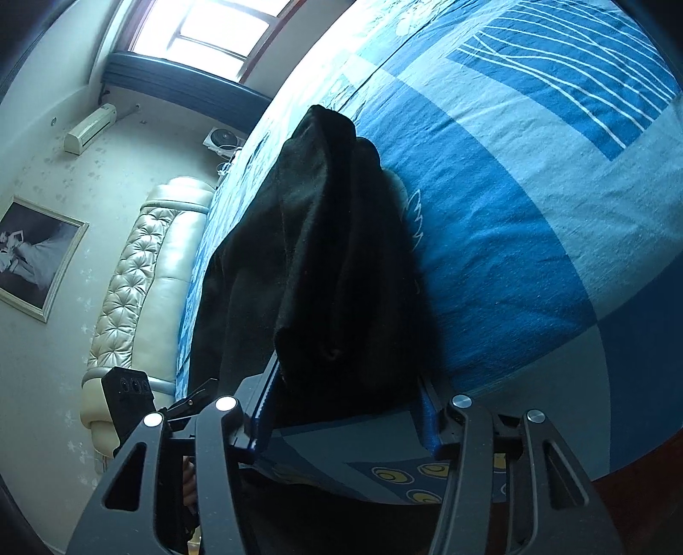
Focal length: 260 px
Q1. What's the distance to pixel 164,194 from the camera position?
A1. The camera is 153.3cm from pixel 164,194.

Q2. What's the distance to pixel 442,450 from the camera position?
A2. The camera is 6.4cm from pixel 442,450.

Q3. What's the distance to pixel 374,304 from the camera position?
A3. The camera is 10.5cm from pixel 374,304.

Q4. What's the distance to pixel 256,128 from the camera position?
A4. The camera is 123.0cm from pixel 256,128.

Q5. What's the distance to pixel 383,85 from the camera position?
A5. The camera is 20.6cm from pixel 383,85.

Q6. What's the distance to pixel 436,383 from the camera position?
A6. The camera is 8.8cm from pixel 436,383.

